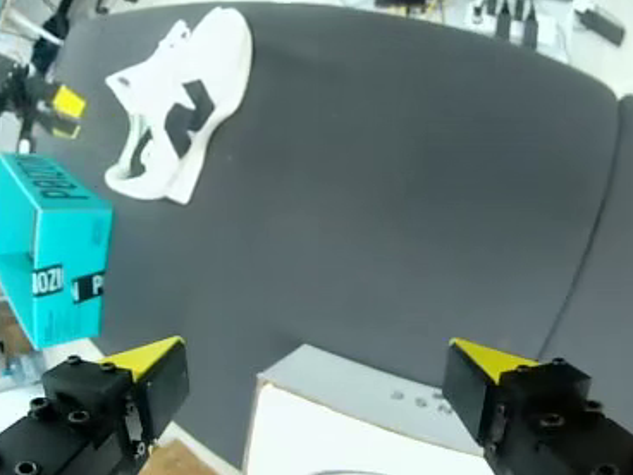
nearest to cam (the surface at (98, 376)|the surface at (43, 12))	surface at (98, 376)
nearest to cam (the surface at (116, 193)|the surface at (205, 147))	surface at (205, 147)
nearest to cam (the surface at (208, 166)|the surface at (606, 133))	surface at (606, 133)
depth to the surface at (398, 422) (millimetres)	302
